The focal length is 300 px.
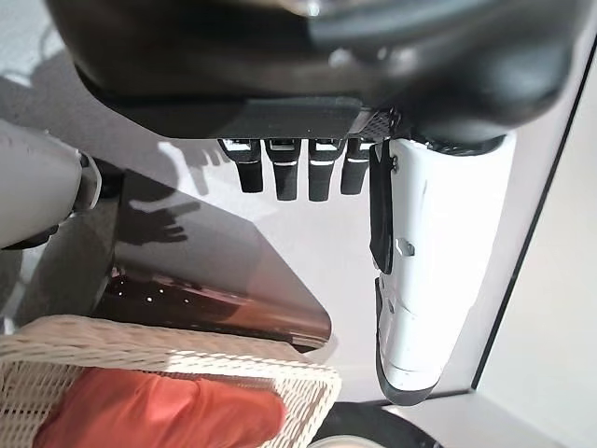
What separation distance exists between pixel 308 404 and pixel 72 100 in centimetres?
61.5

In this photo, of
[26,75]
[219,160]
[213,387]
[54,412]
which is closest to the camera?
[54,412]

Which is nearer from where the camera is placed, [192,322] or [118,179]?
[192,322]

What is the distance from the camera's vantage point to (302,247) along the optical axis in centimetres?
94.4

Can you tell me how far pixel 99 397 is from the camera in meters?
0.245

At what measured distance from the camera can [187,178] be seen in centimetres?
67.8

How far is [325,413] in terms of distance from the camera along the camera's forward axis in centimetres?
37.7

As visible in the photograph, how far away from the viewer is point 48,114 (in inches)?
20.13

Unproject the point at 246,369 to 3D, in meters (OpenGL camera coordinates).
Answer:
(-0.056, -0.143, -0.288)

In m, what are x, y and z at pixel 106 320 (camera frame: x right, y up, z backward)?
(-0.176, -0.090, -0.268)

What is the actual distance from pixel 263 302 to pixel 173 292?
0.117m

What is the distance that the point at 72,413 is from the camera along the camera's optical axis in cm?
23.0

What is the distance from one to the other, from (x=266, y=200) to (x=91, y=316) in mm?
574

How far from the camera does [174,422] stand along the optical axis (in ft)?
0.913

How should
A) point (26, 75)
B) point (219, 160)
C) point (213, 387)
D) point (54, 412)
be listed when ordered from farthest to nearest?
point (219, 160) > point (26, 75) > point (213, 387) > point (54, 412)

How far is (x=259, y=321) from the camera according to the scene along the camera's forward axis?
37.8 cm

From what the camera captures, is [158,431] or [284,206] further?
[284,206]

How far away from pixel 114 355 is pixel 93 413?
0.201 ft

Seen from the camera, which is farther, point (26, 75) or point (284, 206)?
point (284, 206)

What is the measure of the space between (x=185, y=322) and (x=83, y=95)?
0.466 meters

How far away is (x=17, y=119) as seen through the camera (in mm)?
492

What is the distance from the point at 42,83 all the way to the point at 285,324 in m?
0.552

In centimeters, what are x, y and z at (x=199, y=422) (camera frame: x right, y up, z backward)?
(-10.5, -20.0, -29.8)
